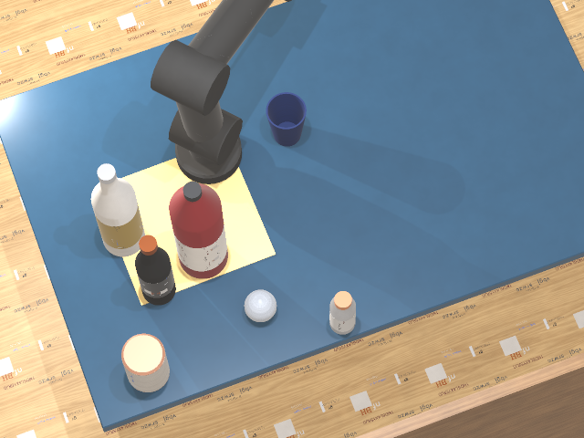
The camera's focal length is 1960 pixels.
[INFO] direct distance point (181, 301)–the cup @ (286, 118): 0.39 m
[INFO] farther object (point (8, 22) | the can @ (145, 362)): Point (8, 22)
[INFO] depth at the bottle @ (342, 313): 3.33 m
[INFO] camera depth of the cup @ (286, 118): 3.55 m
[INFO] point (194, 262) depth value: 3.38 m
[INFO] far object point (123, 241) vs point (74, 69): Point (74, 69)
